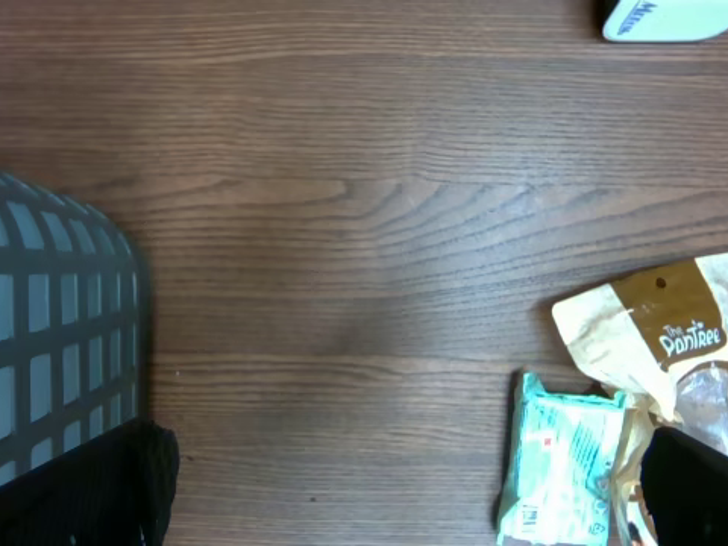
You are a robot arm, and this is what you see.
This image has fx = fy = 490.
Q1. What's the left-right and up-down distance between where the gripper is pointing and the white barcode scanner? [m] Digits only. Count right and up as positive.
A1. (+0.173, +0.079)

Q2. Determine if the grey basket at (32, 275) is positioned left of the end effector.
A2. Yep

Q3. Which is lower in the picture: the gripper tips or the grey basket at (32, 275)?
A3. The gripper tips

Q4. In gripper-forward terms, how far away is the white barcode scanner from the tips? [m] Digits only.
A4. 0.289

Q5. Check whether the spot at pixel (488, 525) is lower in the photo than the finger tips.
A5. Yep

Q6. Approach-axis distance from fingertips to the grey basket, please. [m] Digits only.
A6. 0.106

